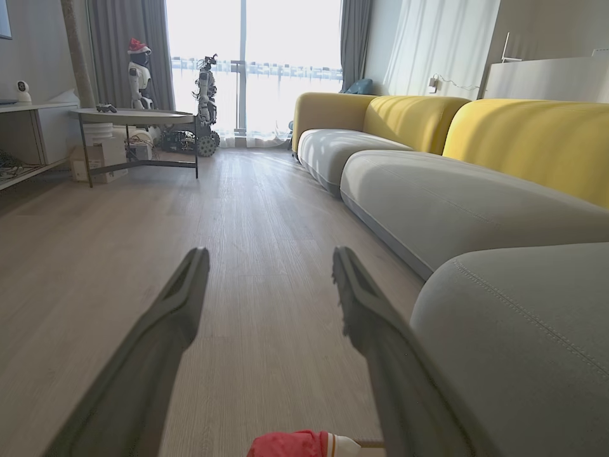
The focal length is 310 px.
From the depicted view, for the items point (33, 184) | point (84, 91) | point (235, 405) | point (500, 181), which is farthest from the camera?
point (84, 91)

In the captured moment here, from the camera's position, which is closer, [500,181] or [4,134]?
[500,181]

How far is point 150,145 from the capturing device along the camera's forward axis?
2.546 metres

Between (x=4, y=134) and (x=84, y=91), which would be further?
(x=84, y=91)

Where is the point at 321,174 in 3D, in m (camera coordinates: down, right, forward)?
(-0.359, 0.110, 2.089)

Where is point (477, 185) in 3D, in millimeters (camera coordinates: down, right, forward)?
(-146, 576, 1080)

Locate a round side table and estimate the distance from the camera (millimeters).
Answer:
(134, 117), 1780 millimeters

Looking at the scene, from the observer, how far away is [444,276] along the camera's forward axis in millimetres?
628

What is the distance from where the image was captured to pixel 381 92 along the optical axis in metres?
3.273

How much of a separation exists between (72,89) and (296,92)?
234.8 cm

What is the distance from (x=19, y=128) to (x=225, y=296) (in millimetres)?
1582

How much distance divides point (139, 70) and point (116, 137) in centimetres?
115.9

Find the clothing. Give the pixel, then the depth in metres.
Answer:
(293, 442), 0.432 metres

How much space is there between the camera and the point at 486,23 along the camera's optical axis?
1.923 m

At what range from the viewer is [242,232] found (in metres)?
1.436

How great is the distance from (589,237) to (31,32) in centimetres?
316.8

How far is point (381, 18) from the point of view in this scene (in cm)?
331.4

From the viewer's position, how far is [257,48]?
347.8 centimetres

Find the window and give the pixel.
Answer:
[224,38]

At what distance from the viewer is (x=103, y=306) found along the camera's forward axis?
872 mm
